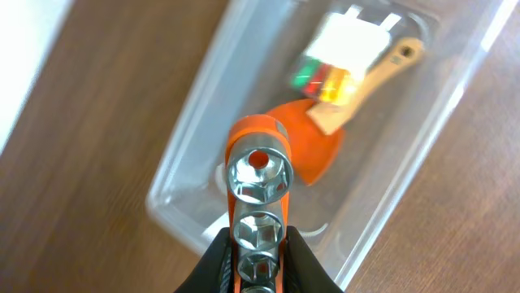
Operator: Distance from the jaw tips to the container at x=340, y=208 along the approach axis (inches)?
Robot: approximately 6.8 inches
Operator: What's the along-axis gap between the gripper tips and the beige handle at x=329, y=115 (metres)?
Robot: approximately 0.202 metres
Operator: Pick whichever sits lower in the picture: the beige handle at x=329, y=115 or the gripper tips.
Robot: the gripper tips
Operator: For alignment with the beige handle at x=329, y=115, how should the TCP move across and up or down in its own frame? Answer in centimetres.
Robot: 7.4 centimetres to the right and 2.3 centimetres down
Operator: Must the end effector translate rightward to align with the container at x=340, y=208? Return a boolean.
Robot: true
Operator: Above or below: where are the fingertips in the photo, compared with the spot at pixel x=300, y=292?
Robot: above
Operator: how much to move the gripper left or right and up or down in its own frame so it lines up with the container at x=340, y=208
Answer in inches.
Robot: 3.6 inches to the right and 5.0 inches down
